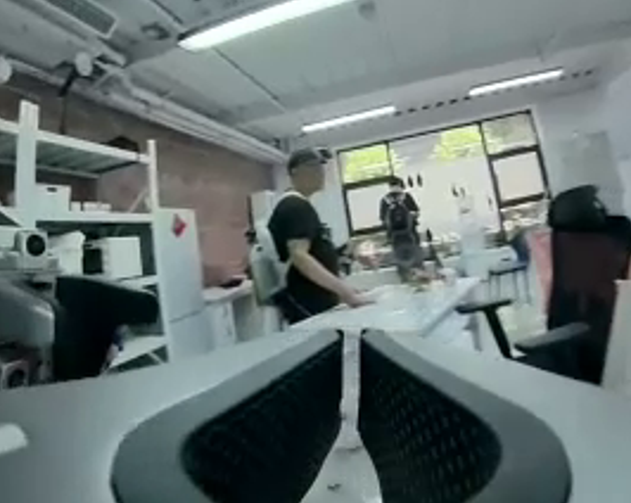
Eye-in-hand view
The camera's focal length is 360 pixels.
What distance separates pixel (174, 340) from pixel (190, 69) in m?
About 2.47 m

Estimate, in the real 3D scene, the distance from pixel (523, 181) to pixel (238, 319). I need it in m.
About 4.13 m

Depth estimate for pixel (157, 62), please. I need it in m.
About 2.91 m

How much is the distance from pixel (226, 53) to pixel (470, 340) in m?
About 3.02 m

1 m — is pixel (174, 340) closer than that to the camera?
Nope

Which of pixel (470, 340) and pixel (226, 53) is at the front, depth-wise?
Pixel (470, 340)

